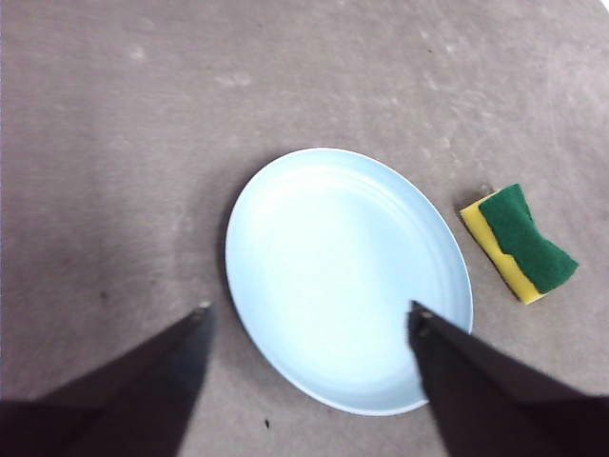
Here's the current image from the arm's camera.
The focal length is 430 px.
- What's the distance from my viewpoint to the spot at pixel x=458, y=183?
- 17.8 inches
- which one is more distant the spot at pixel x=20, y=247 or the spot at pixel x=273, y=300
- The spot at pixel x=273, y=300
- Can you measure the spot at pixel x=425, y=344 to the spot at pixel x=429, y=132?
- 15.5 inches
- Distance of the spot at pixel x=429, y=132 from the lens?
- 18.6 inches
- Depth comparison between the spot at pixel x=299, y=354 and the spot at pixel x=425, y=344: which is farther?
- The spot at pixel x=299, y=354
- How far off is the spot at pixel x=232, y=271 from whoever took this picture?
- 11.1 inches
